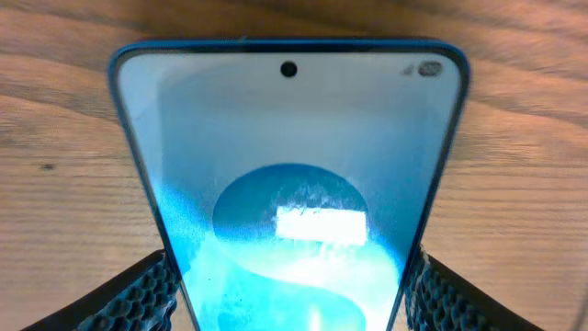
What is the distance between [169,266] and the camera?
88 mm

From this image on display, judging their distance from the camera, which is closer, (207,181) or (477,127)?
(207,181)

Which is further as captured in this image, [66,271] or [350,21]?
[66,271]

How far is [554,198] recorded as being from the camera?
12.4 cm

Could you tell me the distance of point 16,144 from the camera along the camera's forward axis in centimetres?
10.1

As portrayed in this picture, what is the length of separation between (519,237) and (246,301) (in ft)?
0.39

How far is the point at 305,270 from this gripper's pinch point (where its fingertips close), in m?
0.005

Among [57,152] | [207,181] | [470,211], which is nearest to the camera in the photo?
[207,181]

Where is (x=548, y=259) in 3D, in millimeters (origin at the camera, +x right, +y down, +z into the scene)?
(116, 43, 136)

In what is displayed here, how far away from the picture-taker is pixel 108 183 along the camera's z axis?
10.8 cm

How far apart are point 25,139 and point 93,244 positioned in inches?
1.77

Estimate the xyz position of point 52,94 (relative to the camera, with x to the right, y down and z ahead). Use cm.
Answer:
(-7.9, -2.3, 9.6)

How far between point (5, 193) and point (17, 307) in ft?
0.18

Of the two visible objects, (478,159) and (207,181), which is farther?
(478,159)

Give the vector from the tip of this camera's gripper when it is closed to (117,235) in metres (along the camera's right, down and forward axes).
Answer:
(-0.069, -0.006, 0.021)

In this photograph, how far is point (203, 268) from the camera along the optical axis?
0.09m

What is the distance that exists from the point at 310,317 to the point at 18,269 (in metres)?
0.12

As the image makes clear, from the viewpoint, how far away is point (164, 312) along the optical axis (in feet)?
0.28

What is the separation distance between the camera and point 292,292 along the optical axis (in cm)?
9.5

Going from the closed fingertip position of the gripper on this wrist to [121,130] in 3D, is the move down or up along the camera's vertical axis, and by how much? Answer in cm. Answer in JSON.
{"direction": "up", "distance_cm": 4.6}

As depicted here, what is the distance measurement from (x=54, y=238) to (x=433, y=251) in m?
0.15

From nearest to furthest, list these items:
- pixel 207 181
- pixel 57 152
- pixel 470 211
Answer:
pixel 207 181 < pixel 57 152 < pixel 470 211

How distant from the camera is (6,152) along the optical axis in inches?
4.01

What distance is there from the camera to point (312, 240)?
87 millimetres

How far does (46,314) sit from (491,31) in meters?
0.21

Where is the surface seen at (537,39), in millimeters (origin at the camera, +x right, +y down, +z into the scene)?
(82, -43, 101)

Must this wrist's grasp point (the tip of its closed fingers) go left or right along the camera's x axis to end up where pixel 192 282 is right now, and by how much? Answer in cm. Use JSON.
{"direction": "left", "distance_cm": 3.2}
